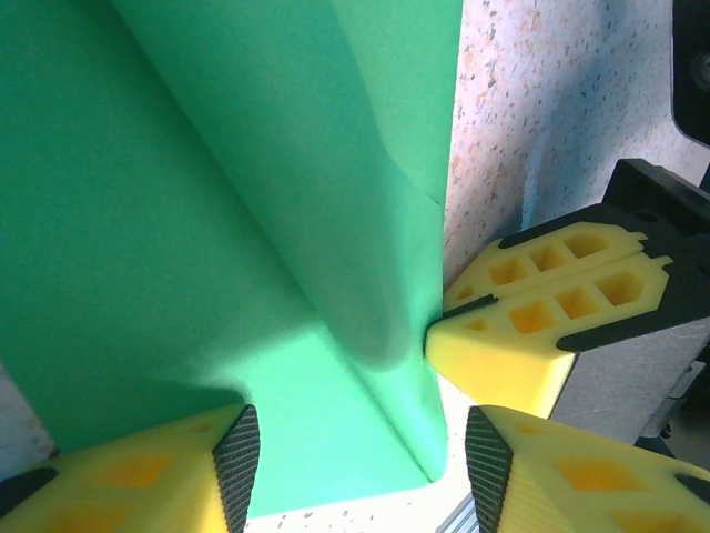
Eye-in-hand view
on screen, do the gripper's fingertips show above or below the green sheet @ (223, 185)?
below
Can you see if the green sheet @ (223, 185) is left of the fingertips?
yes
